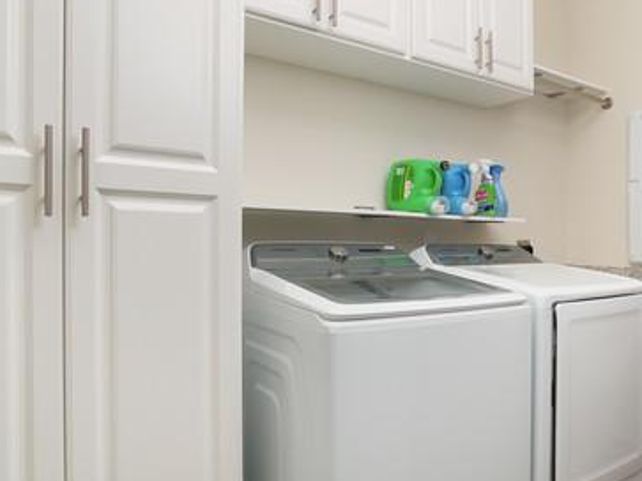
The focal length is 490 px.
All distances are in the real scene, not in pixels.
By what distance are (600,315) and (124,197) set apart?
153 cm

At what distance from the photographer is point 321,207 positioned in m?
2.11

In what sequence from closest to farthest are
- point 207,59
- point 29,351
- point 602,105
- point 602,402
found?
point 29,351, point 207,59, point 602,402, point 602,105

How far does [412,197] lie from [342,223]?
34 cm

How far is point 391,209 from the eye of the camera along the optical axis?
7.30 feet

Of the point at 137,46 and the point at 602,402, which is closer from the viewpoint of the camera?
the point at 137,46

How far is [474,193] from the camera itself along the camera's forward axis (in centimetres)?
229

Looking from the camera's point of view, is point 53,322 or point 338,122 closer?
point 53,322

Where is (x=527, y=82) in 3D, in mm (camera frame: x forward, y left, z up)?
(2233, -1003, 764)

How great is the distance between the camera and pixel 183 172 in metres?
1.23

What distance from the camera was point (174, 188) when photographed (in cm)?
122

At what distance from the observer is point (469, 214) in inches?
84.1

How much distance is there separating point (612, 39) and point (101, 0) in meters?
2.83

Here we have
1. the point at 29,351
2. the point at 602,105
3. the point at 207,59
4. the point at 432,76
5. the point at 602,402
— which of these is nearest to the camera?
the point at 29,351

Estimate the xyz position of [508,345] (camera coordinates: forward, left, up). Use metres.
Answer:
(1.43, -0.58, -0.32)

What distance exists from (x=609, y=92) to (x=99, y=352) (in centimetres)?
297

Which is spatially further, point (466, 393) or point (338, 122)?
point (338, 122)

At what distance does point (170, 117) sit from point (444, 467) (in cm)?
115

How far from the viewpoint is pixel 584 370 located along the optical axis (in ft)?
5.06

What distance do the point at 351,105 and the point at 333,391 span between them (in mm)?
1439

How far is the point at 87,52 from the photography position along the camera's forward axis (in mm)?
1132

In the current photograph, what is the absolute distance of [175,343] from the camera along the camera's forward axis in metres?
1.21

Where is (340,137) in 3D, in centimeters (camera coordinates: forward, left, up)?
(219, -10, 46)
